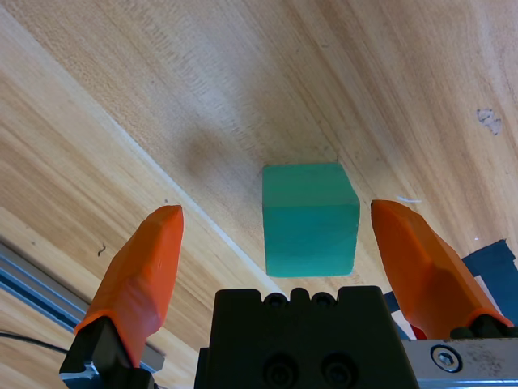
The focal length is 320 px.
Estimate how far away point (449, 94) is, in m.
0.146
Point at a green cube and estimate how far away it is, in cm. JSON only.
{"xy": [310, 200], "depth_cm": 13.4}
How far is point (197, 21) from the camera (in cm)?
13.3
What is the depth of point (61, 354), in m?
0.252
